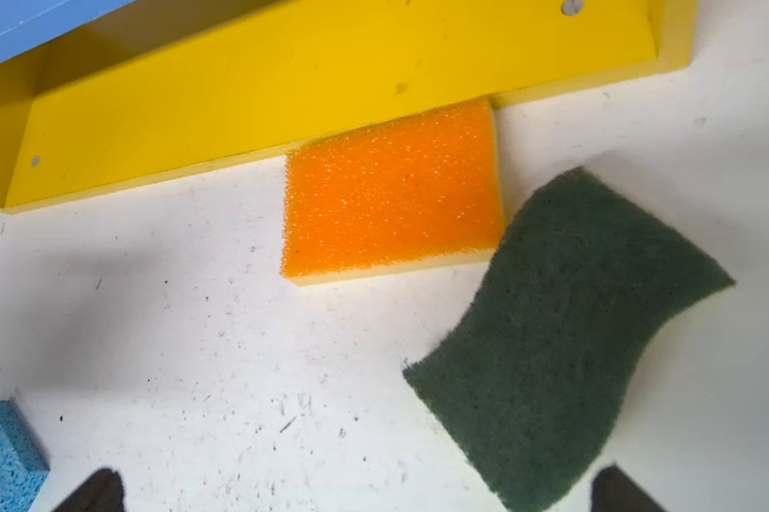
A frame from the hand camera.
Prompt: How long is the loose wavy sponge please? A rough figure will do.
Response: Approximately 11 cm.

